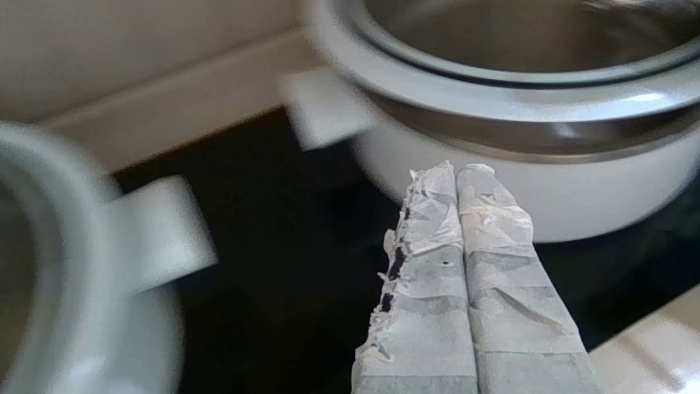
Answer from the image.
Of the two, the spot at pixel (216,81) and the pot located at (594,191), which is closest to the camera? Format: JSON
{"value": "pot located at (594,191)"}
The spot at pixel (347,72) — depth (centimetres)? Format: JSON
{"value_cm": 34}
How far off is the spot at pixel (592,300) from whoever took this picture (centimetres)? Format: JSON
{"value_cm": 38}
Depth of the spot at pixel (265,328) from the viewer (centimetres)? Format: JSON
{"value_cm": 42}
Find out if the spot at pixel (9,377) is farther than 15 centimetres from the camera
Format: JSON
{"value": true}
